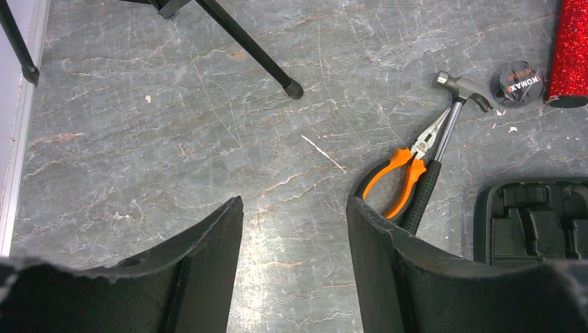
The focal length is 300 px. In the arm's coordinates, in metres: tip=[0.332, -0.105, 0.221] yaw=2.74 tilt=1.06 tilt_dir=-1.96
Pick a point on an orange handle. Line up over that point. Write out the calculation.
Orange handle: at (403, 155)
Going straight down, the gripper lands at: (301, 214)
Gap right in the image ≈ 0.116 m
Gap up in the image ≈ 0.064 m
Image right, in the arm's axes = (cos(yaw), sin(yaw)) = (cos(2.74), sin(2.74)) = (-0.920, 0.391)
Image up, in the arm's axes = (-sin(yaw), cos(yaw)) = (-0.391, -0.920)
Move = gap right × image right + gap up × image up = 0.116 × (-0.920, 0.391) + 0.064 × (-0.391, -0.920) = (-0.132, -0.014) m
Target = tip + move = (0.332, -0.105) + (-0.132, -0.014) = (0.200, -0.119) m
Distance to move = √((-0.132)² + (-0.014)²) = 0.133 m
Lined up before the move (within 0.02 m)? 0.133 ≥ 0.02, so no
